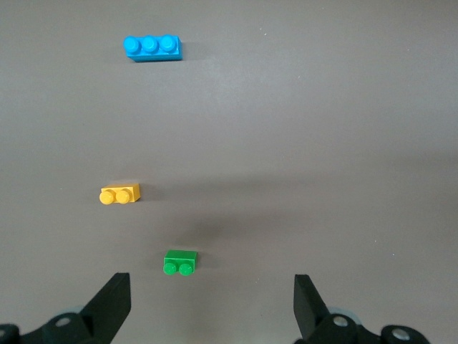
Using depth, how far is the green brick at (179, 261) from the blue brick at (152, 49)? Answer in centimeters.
40.4 centimeters
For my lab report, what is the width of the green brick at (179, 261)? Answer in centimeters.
6.7 centimeters
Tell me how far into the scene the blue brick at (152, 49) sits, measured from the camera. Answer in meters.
0.481 meters
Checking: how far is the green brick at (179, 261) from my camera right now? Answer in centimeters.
56.0 centimeters
